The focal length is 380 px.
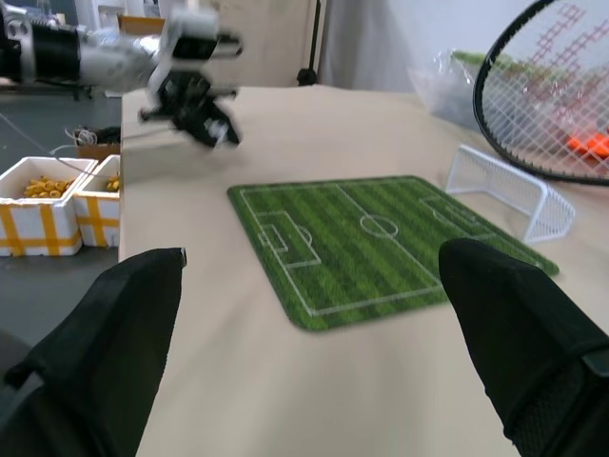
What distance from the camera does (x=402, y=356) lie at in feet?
0.684

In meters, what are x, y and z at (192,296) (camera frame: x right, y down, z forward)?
(-0.067, 0.043, 0.236)

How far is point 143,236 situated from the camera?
0.288m

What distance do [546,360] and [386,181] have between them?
0.379 metres

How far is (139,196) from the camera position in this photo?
13.48 inches

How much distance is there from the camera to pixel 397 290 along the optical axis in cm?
25.9

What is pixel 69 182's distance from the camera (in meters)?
1.609

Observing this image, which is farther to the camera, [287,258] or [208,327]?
[287,258]

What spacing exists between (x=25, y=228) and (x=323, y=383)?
1585 millimetres

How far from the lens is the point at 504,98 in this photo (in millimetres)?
605

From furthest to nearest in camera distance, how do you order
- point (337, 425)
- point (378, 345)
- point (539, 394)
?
point (378, 345)
point (337, 425)
point (539, 394)

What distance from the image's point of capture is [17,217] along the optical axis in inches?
53.66

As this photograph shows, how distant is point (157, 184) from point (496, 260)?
0.342 metres

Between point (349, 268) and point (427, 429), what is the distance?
124 mm

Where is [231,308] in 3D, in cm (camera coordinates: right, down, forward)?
(-4.1, 4.9, 23.0)

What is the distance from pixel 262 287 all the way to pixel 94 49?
1.096ft

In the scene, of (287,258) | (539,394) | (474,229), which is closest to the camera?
(539,394)

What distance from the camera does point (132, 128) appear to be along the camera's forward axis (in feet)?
1.625

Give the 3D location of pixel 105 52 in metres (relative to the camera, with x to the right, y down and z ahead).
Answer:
(-0.209, -0.189, 0.402)

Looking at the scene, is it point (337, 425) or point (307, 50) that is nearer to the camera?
point (337, 425)

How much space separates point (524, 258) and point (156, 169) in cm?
35.8

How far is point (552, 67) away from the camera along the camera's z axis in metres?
0.547

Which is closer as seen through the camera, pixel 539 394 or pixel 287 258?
pixel 539 394
